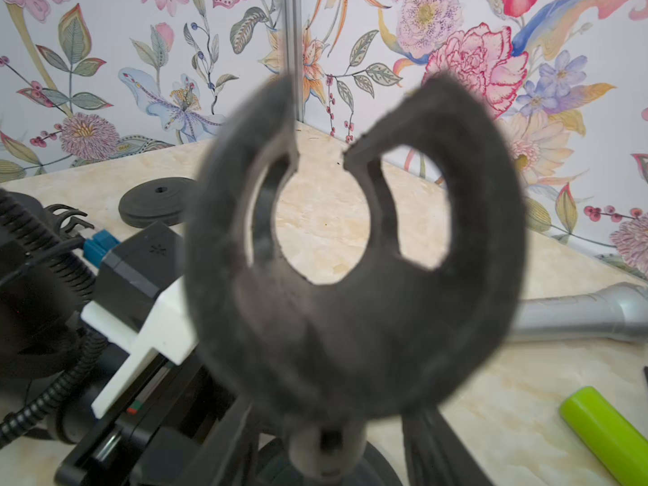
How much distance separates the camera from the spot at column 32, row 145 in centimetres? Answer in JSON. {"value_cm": 53.6}
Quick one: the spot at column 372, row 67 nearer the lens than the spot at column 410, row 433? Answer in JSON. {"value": false}
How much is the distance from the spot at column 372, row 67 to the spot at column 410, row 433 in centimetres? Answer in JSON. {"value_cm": 61.2}
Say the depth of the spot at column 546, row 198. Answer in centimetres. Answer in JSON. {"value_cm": 41.9}
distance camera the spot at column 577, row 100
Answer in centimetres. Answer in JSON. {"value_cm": 35.5}
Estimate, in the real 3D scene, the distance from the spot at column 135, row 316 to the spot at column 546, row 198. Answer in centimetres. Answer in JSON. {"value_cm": 49.9}
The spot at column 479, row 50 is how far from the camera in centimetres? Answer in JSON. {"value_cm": 41.9}
